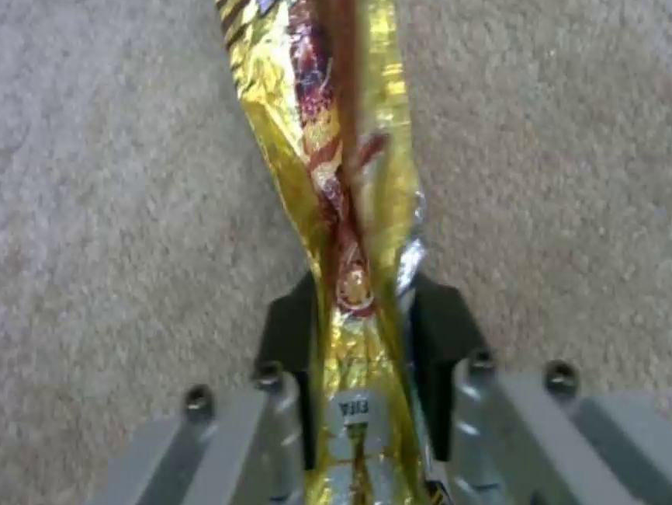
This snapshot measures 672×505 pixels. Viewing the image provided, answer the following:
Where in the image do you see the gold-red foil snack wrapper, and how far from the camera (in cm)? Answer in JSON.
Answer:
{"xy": [331, 167], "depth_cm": 12.2}

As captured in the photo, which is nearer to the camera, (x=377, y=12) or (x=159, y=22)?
(x=377, y=12)

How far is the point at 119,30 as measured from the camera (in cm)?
16.8

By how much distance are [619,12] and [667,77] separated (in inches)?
1.01

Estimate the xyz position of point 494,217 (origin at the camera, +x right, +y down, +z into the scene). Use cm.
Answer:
(5.5, -0.9, 13.3)

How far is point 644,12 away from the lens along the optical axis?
146 mm

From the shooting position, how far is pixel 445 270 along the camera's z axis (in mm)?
131

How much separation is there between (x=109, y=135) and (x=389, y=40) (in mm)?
117

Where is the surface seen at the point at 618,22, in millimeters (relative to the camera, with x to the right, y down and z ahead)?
(108, -66, 146)

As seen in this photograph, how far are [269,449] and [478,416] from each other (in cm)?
4.5

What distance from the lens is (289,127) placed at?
0.128 metres

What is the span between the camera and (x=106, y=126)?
0.157 m

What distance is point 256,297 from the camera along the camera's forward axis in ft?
0.442

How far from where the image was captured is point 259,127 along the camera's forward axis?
5.14 inches

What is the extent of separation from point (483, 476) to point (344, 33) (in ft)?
0.334

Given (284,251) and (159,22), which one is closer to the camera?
(284,251)

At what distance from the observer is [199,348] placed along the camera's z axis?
13.3cm
